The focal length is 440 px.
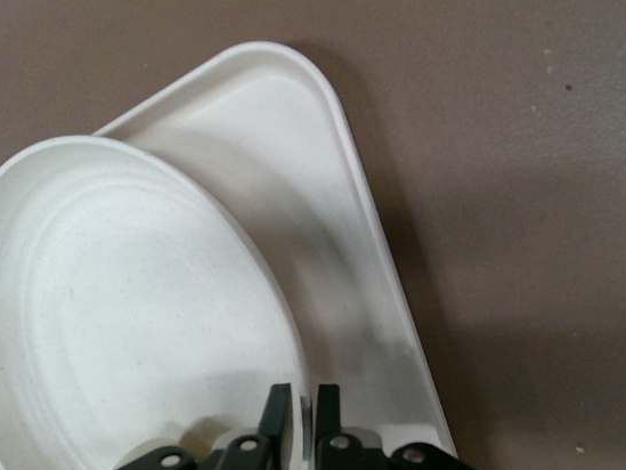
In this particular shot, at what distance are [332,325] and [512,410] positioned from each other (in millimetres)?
69

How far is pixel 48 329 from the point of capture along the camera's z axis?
0.738 feet

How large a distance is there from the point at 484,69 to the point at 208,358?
0.151 meters

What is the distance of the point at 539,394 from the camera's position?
0.139 meters

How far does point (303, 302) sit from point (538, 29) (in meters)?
0.120

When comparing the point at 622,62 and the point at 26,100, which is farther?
the point at 26,100

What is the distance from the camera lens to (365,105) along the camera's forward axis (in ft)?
0.504

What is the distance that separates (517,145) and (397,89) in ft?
0.141

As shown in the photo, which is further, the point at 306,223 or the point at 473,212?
the point at 306,223

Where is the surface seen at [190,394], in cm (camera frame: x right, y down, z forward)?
(-5.4, 7.0, 19.4)

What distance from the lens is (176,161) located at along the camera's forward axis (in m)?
0.190

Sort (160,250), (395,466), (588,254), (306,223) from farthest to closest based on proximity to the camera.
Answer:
(160,250), (306,223), (588,254), (395,466)

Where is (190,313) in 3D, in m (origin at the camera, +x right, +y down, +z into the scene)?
(-0.051, 0.033, 0.187)

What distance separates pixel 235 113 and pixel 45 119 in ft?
0.391

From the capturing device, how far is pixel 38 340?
0.747ft

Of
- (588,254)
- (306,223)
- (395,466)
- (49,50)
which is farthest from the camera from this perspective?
(49,50)

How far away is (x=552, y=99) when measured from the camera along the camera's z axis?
0.420ft

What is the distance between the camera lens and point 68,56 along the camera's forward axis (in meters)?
0.215

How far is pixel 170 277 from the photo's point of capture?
0.188m

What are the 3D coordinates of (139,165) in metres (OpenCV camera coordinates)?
(-0.068, -0.027, 0.176)

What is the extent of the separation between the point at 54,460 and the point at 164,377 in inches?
3.52

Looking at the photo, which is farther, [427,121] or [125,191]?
[125,191]

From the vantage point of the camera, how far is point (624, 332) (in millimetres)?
126
